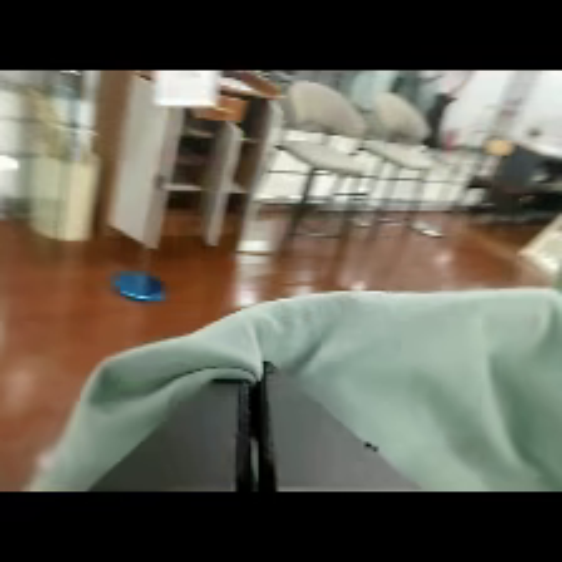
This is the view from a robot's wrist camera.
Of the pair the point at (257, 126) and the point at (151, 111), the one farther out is the point at (257, 126).
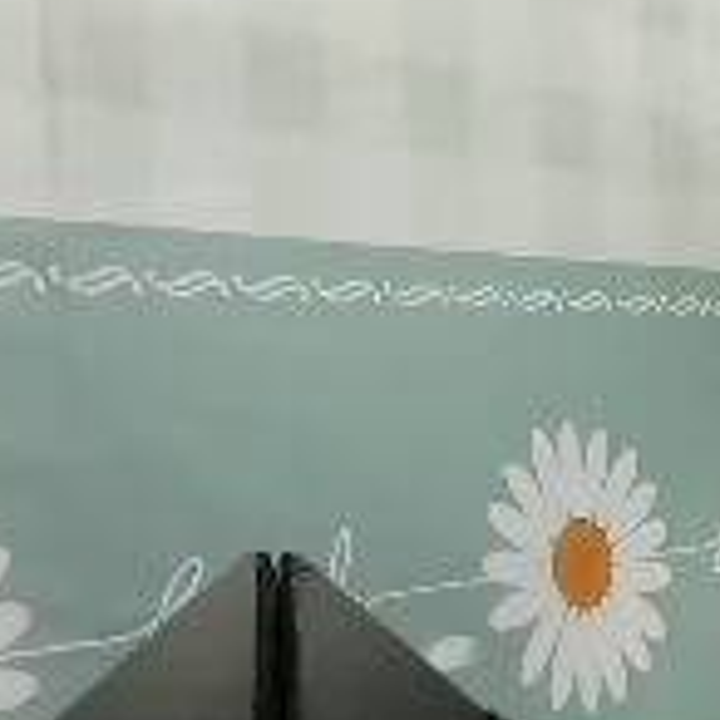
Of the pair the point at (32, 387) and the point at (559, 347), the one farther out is the point at (559, 347).
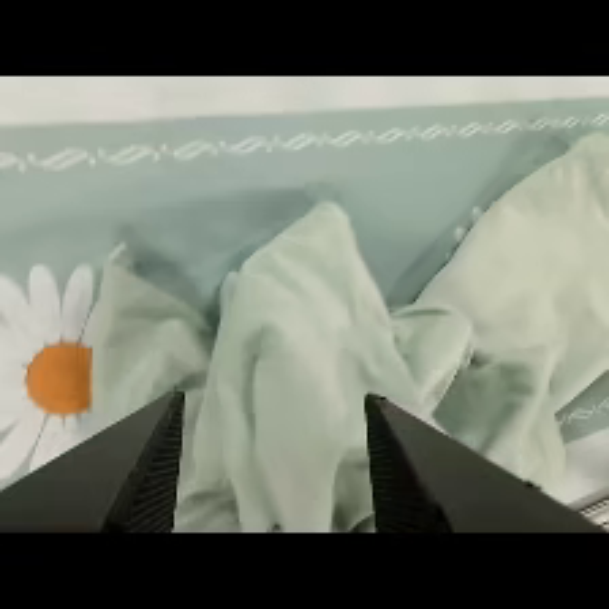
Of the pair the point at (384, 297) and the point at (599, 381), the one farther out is the point at (599, 381).
